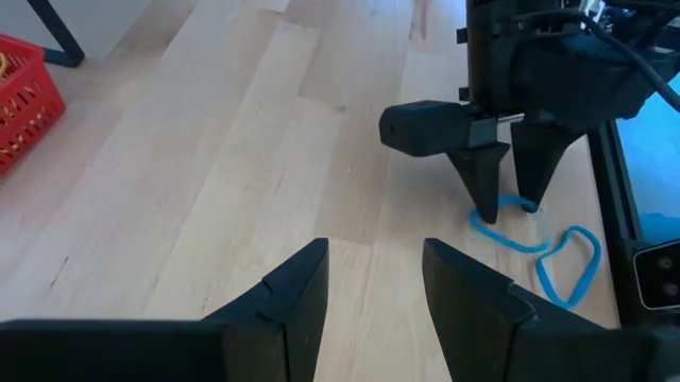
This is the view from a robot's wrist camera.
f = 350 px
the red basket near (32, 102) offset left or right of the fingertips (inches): 10 to the left
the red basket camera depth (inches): 10
